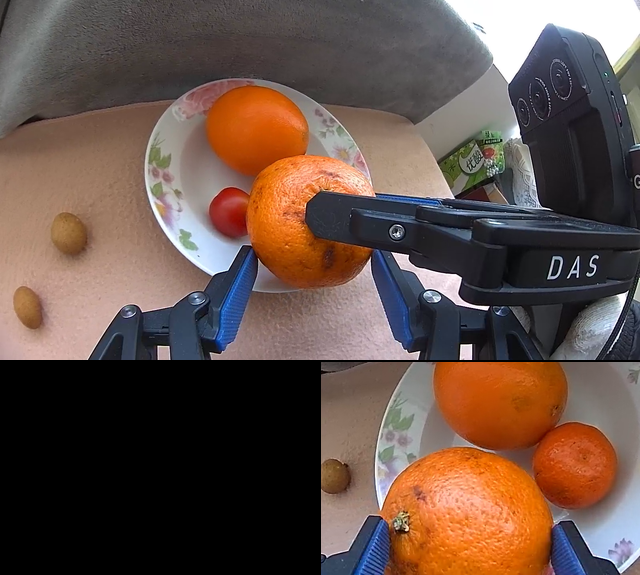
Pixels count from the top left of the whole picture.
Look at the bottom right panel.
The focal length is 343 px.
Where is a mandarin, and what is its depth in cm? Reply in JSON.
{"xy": [574, 464], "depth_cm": 14.4}
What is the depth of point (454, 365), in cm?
16.5
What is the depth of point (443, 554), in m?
0.103
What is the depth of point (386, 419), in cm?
21.8
